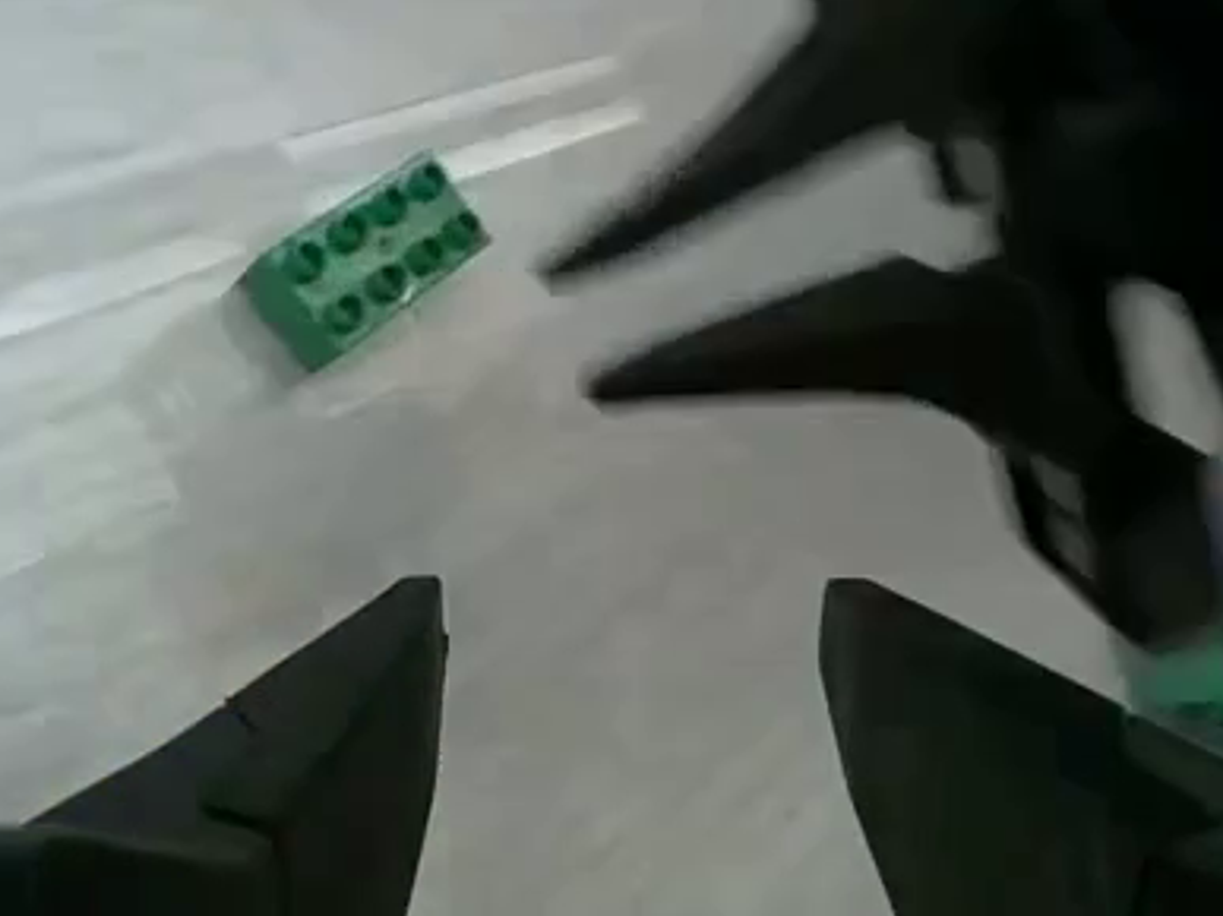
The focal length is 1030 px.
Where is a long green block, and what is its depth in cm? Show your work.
Location: (368, 260)
Edge pixels: (269, 328), (460, 192)
Size in pixels = √((460 − 269)² + (328 − 192)²) = 234 px
Real size ≈ 6.4 cm
Depth = focal length × real size ÷ size in pixels = 1030 × 6.4 ÷ 234 = 28.2 cm
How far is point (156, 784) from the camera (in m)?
0.064
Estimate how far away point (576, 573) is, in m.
0.312
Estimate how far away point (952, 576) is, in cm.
42.3
